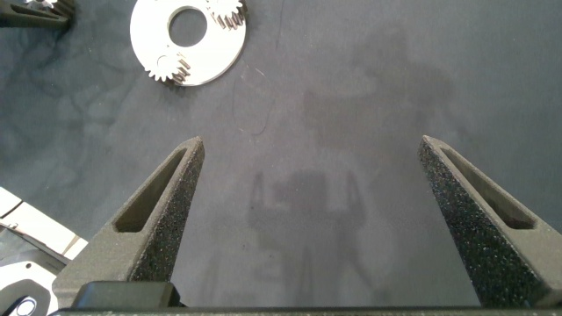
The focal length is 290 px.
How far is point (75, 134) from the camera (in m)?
0.346
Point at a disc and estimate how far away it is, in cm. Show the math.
Pixel: (211, 55)
Endpoints: (132, 43), (243, 43)
Apparent span = 243 − 132 = 111 px
True span ≈ 13.3 cm
Depth = focal length × true span / apparent span = 290 × 13.3 / 111 = 34.7 cm
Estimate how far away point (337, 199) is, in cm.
32.2
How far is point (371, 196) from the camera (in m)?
0.319
